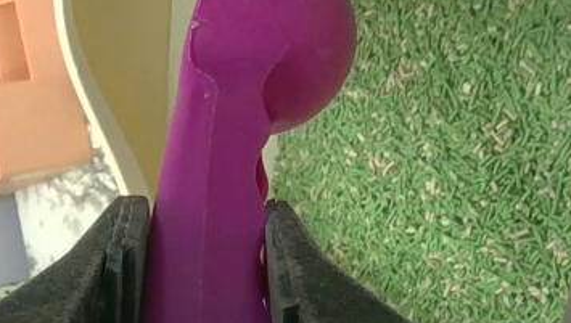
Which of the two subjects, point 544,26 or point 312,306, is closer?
point 312,306

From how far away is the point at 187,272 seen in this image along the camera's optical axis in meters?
0.12

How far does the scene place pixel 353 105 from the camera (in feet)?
1.09

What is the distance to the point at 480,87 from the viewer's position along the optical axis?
281 mm

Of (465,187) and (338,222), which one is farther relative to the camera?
(338,222)

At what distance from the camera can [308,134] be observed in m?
0.36

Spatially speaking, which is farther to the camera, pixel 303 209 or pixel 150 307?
pixel 303 209

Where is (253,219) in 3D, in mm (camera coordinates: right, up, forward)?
(-6, -11, 129)

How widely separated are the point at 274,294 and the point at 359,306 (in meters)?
0.01

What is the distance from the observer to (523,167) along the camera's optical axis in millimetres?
274

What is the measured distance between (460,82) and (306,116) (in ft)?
0.41

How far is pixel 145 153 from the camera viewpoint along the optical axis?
0.33m

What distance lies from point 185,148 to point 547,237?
0.18 metres

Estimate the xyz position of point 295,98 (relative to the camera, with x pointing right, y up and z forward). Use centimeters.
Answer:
(0.2, 1.6, 17.7)

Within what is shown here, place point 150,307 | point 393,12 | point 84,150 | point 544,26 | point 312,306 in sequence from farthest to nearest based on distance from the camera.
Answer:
point 84,150 → point 393,12 → point 544,26 → point 150,307 → point 312,306

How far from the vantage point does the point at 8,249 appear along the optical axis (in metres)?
0.91

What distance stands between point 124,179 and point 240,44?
6.53 inches

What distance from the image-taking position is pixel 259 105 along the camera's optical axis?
0.16 meters

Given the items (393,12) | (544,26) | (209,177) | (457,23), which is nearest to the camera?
(209,177)

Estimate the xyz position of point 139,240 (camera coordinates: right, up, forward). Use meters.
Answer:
(-0.025, -0.013, 0.117)

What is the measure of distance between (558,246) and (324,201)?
0.12 meters

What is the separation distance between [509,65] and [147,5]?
0.517ft

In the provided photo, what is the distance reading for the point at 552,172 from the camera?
26.6 centimetres
